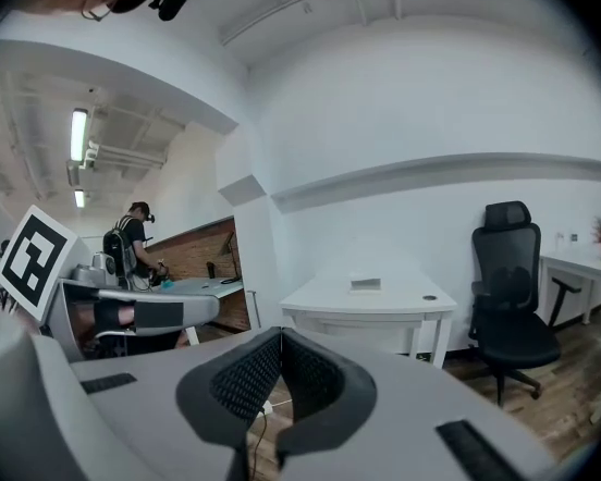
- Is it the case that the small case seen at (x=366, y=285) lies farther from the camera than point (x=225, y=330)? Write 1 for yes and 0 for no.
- 0
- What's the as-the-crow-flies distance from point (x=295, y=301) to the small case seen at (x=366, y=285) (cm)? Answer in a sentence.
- The direct distance between point (x=295, y=301) and the small case seen at (x=366, y=285) works out to 39 cm.
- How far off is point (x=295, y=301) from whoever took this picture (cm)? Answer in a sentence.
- The camera's distance to point (x=295, y=301) comes out to 82 cm.
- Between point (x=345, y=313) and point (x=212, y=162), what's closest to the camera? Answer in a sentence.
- Comparing point (x=345, y=313) and point (x=212, y=162), the smaller distance from the camera belongs to point (x=345, y=313).
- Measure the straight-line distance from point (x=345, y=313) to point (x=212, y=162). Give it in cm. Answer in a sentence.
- Point (x=345, y=313) and point (x=212, y=162) sit about 196 cm from each other.
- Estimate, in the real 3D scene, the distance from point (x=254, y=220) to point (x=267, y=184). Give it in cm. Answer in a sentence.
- Taking depth into account, point (x=254, y=220) and point (x=267, y=184) are 32 cm apart.
